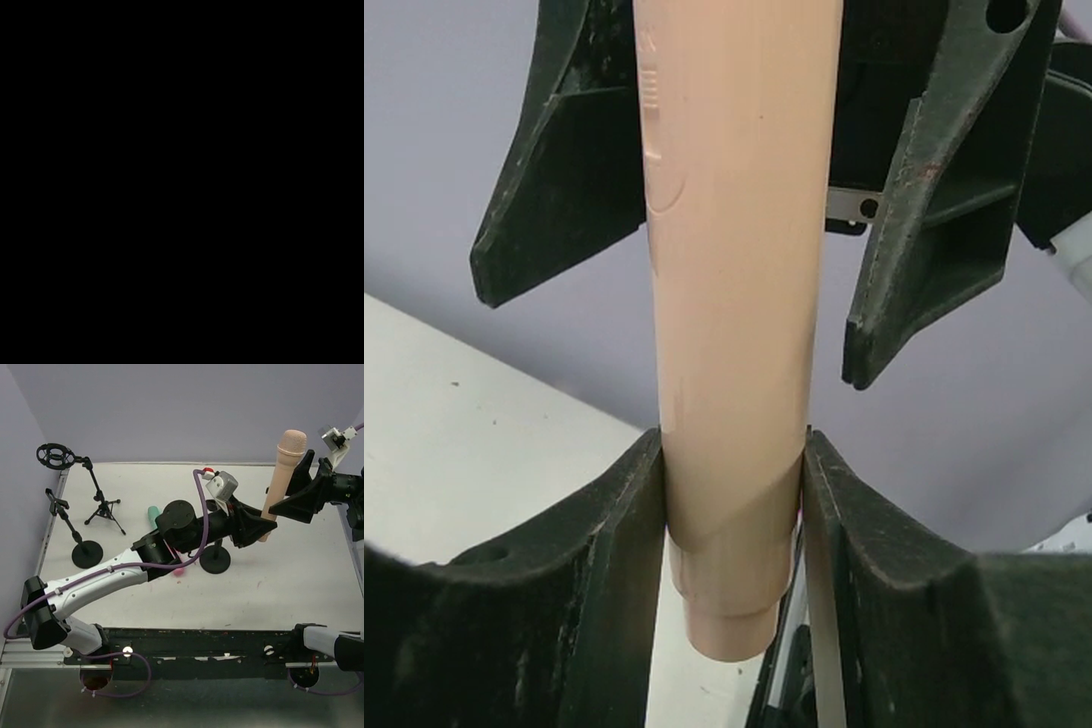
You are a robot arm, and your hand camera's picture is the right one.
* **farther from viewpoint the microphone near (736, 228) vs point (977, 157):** Point (977, 157)
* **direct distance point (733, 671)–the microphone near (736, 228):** 54.0 cm
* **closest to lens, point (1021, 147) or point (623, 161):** Point (1021, 147)
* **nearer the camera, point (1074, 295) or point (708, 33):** Point (708, 33)
